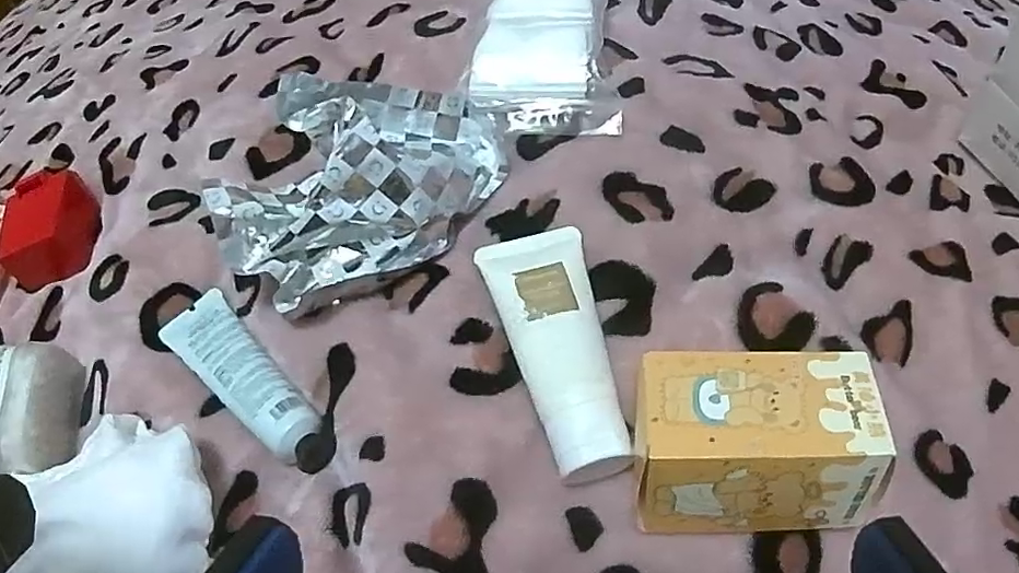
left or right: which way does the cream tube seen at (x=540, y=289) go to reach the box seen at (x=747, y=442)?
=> right
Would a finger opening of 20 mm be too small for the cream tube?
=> yes
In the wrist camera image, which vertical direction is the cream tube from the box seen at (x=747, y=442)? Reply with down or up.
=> up
